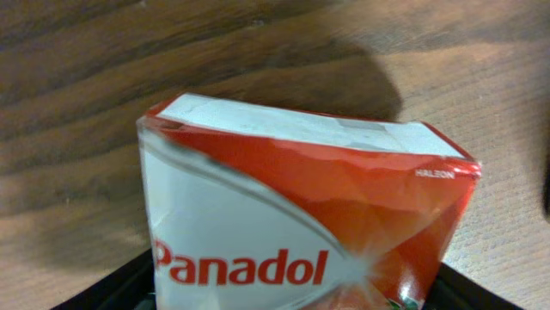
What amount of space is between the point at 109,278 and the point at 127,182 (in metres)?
0.031

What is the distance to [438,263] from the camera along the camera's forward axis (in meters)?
0.066

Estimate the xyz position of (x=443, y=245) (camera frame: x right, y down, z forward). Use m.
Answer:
(0.039, 0.021, 0.064)

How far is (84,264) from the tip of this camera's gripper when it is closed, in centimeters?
6.7

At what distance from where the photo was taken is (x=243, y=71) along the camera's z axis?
0.080 m

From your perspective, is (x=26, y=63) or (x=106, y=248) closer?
(x=26, y=63)

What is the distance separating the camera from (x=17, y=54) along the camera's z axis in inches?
2.85

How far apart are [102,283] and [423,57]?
0.105 metres

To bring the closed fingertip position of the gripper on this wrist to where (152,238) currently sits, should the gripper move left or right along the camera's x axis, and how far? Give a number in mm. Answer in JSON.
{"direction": "left", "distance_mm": 26}

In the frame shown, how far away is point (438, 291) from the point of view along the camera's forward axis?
6.8cm

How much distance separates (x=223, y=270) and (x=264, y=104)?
0.153ft

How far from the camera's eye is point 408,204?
6.0cm

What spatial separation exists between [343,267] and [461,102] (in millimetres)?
66

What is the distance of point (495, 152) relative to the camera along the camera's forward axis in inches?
3.81

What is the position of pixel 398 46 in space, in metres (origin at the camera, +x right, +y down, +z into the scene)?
(0.035, -0.032, 0.081)

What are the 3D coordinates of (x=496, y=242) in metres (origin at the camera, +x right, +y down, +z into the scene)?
(0.088, 0.035, 0.111)

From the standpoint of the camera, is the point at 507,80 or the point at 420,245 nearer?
the point at 420,245

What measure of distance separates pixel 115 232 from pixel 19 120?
0.141ft

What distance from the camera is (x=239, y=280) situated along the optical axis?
62 mm

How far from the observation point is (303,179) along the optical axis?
0.186 ft

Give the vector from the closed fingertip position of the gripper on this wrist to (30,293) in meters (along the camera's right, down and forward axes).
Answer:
(-0.087, 0.015, 0.003)

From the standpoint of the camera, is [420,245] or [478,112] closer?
[420,245]

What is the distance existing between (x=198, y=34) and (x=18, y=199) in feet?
0.250

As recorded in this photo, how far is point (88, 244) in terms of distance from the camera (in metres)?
0.094
